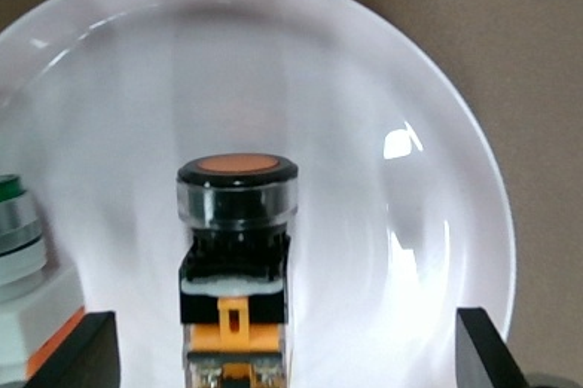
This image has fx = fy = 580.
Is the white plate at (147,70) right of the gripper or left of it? Relative to the gripper, the white plate at (147,70) is on the left.
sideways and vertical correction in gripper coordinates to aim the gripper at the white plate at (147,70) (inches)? The in-plane displacement from the gripper axis to the white plate at (147,70) amounts to 1.6 in left and 2.8 in up.
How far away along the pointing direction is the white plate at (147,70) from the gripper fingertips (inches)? Moving straight along its axis, the tool tip reaches the level of the white plate at (147,70) after 0.6 in.
